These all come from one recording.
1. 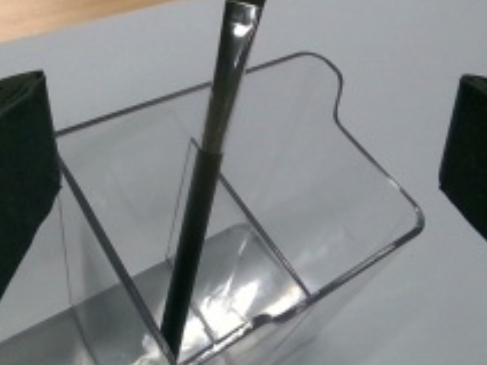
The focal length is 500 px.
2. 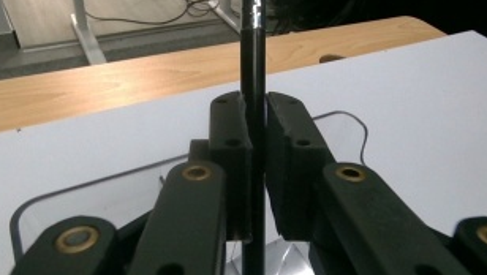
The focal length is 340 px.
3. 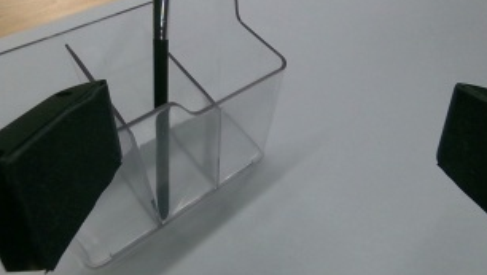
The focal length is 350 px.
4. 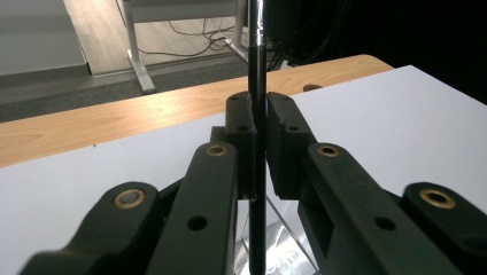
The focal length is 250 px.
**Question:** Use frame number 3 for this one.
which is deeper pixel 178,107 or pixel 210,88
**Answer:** pixel 210,88

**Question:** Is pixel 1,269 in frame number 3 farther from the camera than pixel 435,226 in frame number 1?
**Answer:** no

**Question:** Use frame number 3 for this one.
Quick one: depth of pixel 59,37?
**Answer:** about 14.8 cm

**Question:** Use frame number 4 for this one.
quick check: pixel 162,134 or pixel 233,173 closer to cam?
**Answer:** pixel 233,173

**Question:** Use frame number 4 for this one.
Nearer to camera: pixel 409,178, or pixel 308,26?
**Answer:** pixel 409,178

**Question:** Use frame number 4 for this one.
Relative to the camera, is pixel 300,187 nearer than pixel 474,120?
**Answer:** yes

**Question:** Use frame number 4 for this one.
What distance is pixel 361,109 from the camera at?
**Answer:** about 38.3 cm

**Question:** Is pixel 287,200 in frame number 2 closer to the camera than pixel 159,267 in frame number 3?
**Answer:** yes

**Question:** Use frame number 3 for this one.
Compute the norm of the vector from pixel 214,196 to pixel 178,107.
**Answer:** about 10.1 cm

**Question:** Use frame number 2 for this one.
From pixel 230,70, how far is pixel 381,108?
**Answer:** about 16.4 cm

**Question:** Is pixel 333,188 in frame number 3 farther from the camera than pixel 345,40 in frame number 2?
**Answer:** no

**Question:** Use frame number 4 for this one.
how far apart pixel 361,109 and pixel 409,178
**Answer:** about 13.1 cm

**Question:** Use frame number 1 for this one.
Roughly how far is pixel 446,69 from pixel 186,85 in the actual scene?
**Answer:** about 18.4 cm

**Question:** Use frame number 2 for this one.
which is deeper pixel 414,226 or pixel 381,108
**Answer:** pixel 381,108

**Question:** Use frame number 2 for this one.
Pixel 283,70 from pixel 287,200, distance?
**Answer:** about 33.3 cm

